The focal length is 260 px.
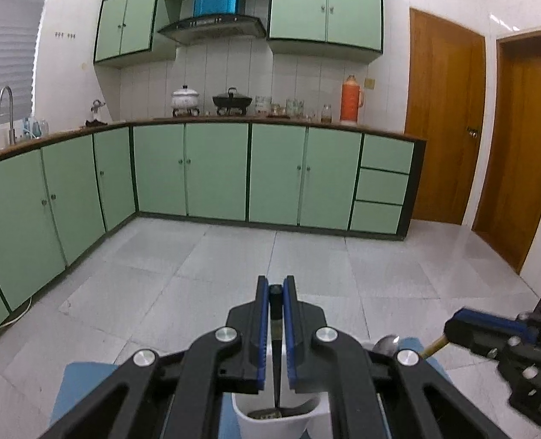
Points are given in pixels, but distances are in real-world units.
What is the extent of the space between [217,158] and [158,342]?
49.17 inches

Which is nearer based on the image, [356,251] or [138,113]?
[356,251]

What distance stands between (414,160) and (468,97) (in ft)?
3.941

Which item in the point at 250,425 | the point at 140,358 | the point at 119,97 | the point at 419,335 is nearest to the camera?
the point at 140,358

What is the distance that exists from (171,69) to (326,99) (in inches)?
56.23

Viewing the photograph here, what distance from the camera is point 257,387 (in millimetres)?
64

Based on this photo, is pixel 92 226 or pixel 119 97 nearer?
pixel 92 226

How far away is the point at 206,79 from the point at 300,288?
74.06 inches

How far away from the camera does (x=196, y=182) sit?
184.3cm

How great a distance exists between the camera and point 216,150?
172.8cm

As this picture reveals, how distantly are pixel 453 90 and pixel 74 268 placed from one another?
329.1 centimetres

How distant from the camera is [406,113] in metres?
1.950

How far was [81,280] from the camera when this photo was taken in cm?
115.8

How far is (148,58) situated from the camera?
72.35 inches

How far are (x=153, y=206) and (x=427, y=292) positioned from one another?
202.8 cm

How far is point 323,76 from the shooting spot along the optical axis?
1.928 m

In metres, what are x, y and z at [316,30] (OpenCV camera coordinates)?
(0.299, -1.268, 1.405)

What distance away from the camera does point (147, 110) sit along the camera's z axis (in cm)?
217.8

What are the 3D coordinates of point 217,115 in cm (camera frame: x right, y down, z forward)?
(-37.8, -74.5, 175.6)

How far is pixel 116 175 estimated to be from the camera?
1.648 metres

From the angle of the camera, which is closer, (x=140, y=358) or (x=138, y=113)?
(x=140, y=358)

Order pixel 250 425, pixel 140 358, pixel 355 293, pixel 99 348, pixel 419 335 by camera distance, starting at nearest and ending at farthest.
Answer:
pixel 140 358, pixel 250 425, pixel 99 348, pixel 419 335, pixel 355 293

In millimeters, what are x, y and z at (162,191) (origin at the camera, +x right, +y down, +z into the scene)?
(-833, -220, 1901)
